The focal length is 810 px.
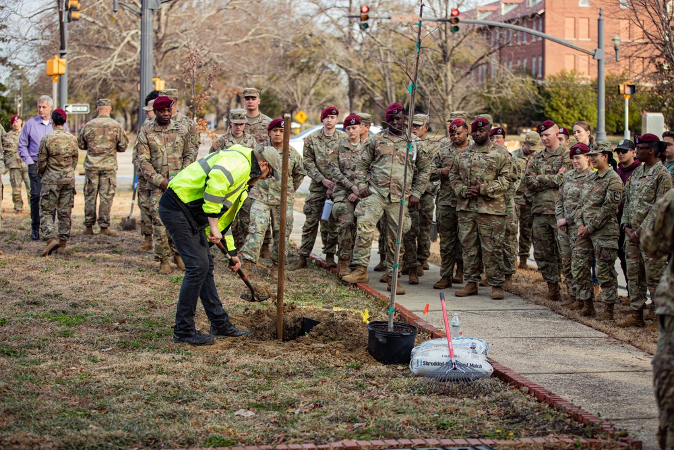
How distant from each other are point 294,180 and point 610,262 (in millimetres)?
4600

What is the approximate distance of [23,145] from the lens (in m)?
15.4

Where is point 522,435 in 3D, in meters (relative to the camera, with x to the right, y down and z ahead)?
(1.19, 1.35, 5.18)

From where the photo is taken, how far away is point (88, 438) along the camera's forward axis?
193 inches

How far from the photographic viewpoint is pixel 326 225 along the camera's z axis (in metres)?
11.9

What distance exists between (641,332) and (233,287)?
471 centimetres

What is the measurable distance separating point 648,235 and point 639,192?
166 inches

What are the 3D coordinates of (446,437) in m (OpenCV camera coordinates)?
(0.70, 1.35, 5.14)

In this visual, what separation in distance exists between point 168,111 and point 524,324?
16.2ft

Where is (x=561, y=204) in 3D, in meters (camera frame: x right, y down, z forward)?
(2.63, -0.24, 9.44)

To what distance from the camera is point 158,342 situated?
23.8 ft

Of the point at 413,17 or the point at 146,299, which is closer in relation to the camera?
the point at 146,299

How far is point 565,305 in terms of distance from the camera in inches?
374

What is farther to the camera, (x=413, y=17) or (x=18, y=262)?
(x=413, y=17)

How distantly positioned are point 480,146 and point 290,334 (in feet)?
11.7

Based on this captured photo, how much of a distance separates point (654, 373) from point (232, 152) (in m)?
3.97

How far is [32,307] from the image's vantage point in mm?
8516

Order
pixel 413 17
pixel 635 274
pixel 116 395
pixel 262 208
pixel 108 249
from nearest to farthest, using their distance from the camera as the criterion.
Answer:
pixel 116 395 → pixel 635 274 → pixel 262 208 → pixel 108 249 → pixel 413 17

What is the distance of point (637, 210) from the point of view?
812 cm

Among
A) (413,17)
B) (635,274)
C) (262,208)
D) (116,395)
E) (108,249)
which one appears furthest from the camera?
(413,17)

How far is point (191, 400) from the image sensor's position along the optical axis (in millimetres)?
5727

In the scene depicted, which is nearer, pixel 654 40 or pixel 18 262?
pixel 18 262

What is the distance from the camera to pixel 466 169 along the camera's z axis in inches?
389
